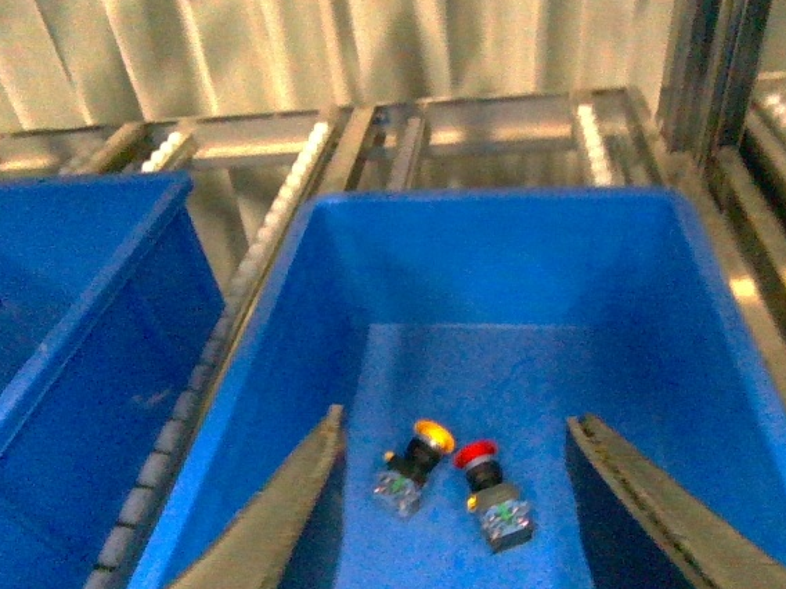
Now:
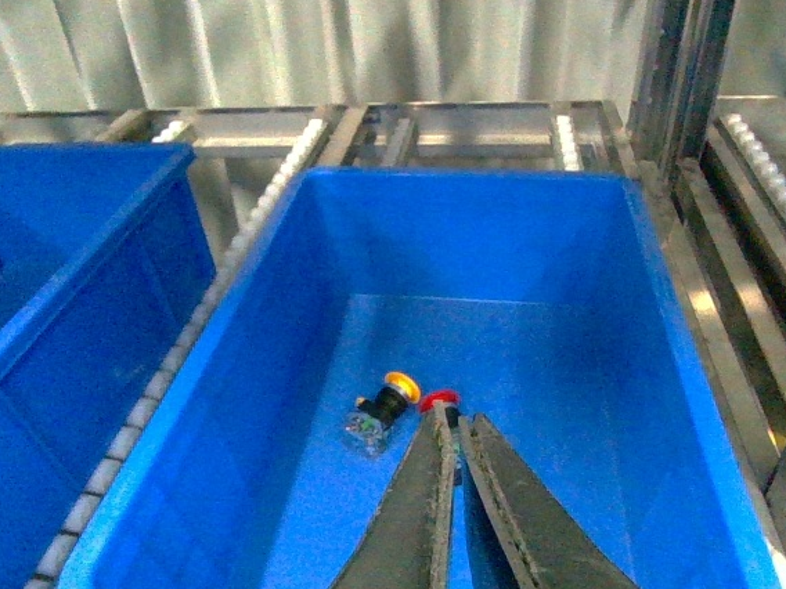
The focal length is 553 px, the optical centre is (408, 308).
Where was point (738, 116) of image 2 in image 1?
[777, 96]
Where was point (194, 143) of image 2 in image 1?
[195, 155]
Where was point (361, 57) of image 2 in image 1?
[365, 52]
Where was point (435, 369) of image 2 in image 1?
[466, 412]
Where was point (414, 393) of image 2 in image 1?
[447, 443]
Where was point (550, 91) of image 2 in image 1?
[568, 77]
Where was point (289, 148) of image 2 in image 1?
[295, 155]
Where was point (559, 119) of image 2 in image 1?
[581, 110]
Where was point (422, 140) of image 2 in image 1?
[435, 139]
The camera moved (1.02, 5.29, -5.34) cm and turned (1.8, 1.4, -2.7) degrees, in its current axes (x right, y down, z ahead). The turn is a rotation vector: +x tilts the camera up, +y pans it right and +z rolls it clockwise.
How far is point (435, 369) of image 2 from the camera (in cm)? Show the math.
In image 1: (466, 412)
Lens distortion: small
Without the rotation = (466, 412) rotated by (-1.8, -1.4, 2.7) degrees = (447, 432)
Disparity in y = 432 - 369 = 63 px
Pixels from centre = 432 - 308 = 124 px
Depth = (focal length * move down - pixels from centre * move ahead) / disparity = (553 * 5.29 - 124 * (-5.34)) / 63 = (2925.37 - (-662.16)) / 63 = 3587.53 / 63 = 56.9 cm
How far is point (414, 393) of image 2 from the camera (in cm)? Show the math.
In image 1: (447, 443)
Lens distortion: small
Without the rotation = (447, 443) rotated by (-1.8, -1.4, 2.7) degrees = (427, 463)
Disparity in y = 463 - 393 = 70 px
Pixels from centre = 463 - 308 = 155 px
Depth = (focal length * move down - pixels from centre * move ahead) / disparity = (553 * 5.29 - 155 * (-5.34)) / 70 = (2925.37 - (-827.7)) / 70 = 3753.07 / 70 = 53.6 cm
